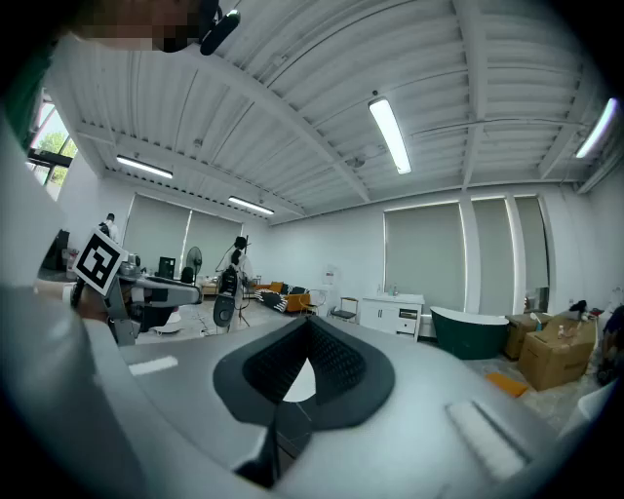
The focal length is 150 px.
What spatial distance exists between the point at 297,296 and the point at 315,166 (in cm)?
277.6

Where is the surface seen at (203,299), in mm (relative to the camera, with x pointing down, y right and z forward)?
(1432, -2689, 3199)

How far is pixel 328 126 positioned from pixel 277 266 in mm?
3995

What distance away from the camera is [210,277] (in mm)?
3839

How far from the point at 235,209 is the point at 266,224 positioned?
4.009 feet

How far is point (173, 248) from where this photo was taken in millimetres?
3178

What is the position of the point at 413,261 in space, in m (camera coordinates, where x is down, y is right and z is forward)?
(0.324, 1.931, 2.361)

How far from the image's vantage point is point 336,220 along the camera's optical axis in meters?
3.56

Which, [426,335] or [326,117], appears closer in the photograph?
[326,117]

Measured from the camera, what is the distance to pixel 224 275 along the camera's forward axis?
1782mm

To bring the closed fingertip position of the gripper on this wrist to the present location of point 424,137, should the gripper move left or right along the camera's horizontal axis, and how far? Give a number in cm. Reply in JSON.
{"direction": "right", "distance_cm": 148.0}

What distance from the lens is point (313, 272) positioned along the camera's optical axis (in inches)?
145.70

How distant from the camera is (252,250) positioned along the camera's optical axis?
4.74 m

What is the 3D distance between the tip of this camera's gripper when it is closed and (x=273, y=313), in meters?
3.60

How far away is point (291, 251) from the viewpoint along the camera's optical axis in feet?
14.29

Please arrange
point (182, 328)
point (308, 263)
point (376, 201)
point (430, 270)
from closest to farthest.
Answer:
point (182, 328)
point (430, 270)
point (376, 201)
point (308, 263)

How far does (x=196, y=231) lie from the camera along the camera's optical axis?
3.66 metres

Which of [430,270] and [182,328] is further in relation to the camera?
[430,270]

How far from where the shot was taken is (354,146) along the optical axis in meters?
1.76

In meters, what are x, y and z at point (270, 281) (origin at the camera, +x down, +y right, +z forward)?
(1.229, -1.244, 4.719)

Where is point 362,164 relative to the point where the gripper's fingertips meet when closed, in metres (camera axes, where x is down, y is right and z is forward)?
(-1.047, 0.678, 1.545)

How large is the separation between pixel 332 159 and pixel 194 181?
3.12 meters

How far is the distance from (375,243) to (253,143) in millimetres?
2786

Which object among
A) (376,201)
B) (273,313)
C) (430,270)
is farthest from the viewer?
(273,313)

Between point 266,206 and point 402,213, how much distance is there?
3399 mm

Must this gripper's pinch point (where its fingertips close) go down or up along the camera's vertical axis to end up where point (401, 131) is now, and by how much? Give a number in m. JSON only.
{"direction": "up", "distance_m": 1.423}

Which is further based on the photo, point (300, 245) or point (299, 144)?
point (300, 245)
